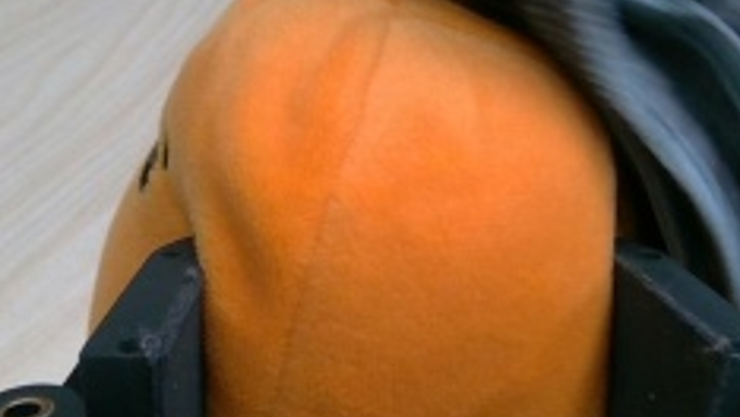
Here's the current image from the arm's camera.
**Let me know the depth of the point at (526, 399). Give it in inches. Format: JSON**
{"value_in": 3.3}

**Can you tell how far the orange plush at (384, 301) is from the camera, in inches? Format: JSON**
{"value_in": 3.1}

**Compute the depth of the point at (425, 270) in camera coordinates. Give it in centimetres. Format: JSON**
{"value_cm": 8.1}

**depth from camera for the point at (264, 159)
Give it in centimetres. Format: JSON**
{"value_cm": 8.4}

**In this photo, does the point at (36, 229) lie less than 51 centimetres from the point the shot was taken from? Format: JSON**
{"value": true}

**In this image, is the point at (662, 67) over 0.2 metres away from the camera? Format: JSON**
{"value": false}

